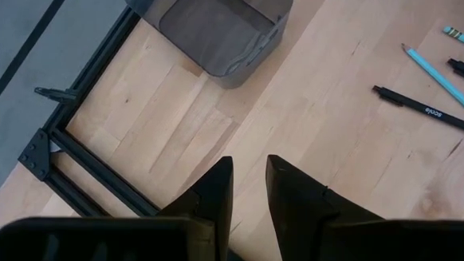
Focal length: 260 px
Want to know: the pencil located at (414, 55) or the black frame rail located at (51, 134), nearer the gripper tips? The pencil
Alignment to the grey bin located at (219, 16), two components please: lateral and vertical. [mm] 16 mm to the left and 78 mm up
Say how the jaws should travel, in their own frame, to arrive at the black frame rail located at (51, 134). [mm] 278 mm to the left, 94 mm down and 272 mm forward
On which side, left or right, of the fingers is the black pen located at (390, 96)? Right
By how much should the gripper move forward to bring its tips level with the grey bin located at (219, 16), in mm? Approximately 333 mm
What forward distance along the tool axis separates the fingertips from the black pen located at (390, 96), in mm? Approximately 224 mm
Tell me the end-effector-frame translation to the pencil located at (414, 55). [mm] 239 mm to the right, 27 mm up and 248 mm forward
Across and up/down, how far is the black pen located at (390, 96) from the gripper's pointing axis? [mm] 203 mm to the right and 21 mm down
